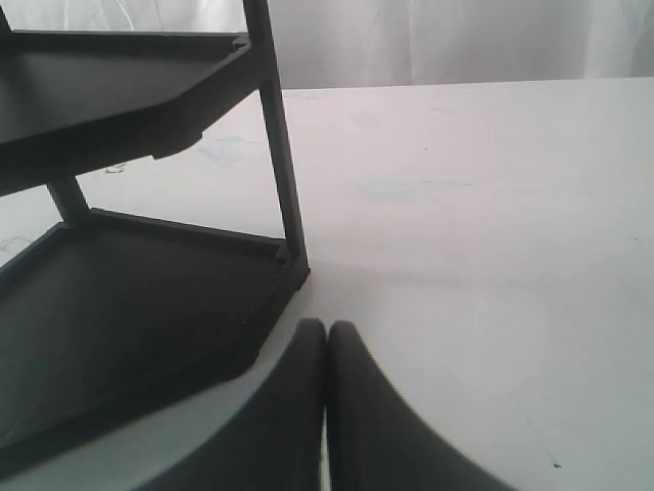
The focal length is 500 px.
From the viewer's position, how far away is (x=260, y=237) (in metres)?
0.415

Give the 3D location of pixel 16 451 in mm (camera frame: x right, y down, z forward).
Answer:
(-171, 124, 280)

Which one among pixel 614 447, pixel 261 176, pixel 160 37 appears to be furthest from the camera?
pixel 261 176

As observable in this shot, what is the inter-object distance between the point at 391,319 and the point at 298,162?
0.872 ft

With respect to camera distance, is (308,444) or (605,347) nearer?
(308,444)

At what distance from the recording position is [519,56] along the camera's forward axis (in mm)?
677

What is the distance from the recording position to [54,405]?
12.36 inches

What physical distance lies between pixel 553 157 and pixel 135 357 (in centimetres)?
42.7

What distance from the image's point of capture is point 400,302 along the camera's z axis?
364 millimetres

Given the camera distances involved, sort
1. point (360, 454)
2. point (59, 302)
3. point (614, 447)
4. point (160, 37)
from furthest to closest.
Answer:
point (59, 302) → point (160, 37) → point (614, 447) → point (360, 454)

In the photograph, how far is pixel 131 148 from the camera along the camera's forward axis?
0.708 ft

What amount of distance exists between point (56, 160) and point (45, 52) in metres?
0.182

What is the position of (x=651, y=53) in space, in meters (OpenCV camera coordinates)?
(0.411, -0.218, 0.641)

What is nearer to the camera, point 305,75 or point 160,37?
point 160,37

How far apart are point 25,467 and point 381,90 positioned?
0.604 metres

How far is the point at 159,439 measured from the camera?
0.292 m

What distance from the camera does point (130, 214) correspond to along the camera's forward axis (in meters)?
0.506

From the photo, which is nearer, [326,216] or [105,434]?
[105,434]

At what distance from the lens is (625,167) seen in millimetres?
482

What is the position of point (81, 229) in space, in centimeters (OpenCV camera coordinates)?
(-22.3, 0.3, 46.4)

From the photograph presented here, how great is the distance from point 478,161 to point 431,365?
0.275 meters

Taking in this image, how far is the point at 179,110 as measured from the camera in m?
0.218

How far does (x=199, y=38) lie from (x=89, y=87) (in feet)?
0.255
